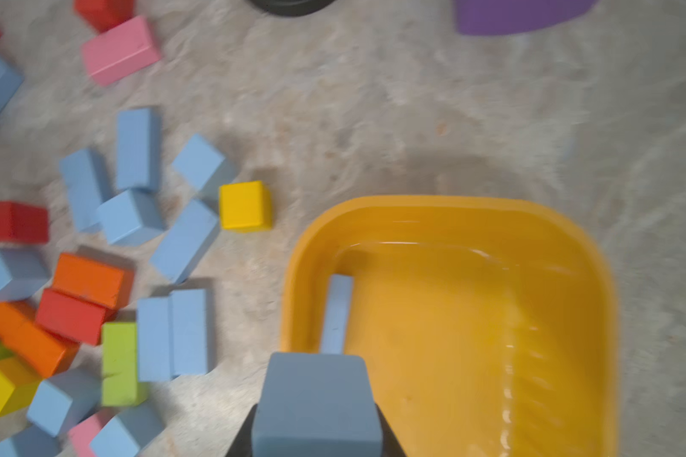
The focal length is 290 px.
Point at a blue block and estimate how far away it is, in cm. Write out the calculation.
Position in the image: (317, 397)
Endpoints: (253, 422), (380, 422)
Apparent size = 380 − 253 = 127 px
True size ≈ 3.0 cm
Distance from the camera = focal length × true size / apparent size = 290 × 3.0 / 127 = 6.9 cm
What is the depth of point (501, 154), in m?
0.211
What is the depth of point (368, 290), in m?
0.214
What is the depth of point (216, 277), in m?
0.237
